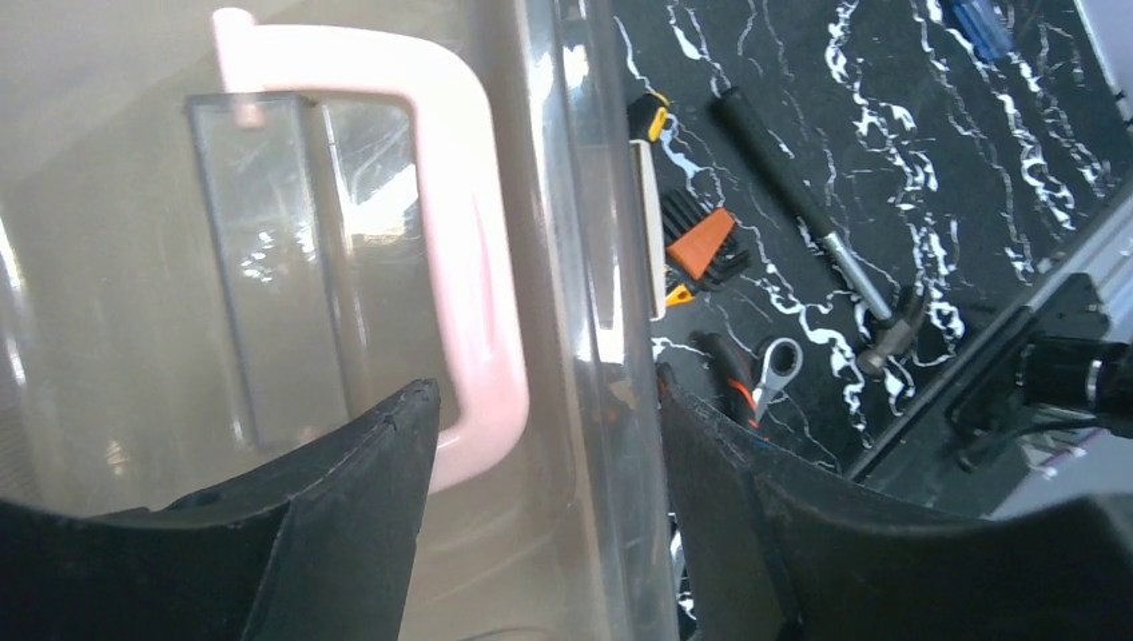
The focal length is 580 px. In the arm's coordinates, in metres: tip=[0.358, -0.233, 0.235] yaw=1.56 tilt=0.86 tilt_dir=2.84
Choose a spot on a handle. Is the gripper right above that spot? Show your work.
Handle: pixel (734, 110)
Spot straight below the gripper: (539, 390)
Offset right in the image ≈ 0.197 m
Offset up in the image ≈ 0.148 m
Image right, in the arm's axes = (cos(yaw), sin(yaw)) = (cos(1.56), sin(1.56)) = (0.011, 1.000)
Image up, in the arm's axes = (-sin(yaw), cos(yaw)) = (-1.000, 0.011)
Move = offset right × image right + offset up × image up = 0.197 × (0.011, 1.000) + 0.148 × (-1.000, 0.011) = (-0.146, 0.199) m
Target = tip + move = (0.358, -0.233) + (-0.146, 0.199) = (0.212, -0.034) m
Distance to move = √((-0.146)² + 0.199²) = 0.247 m
Lined up (within 0.02 m)? 0.247 ≥ 0.02, so no
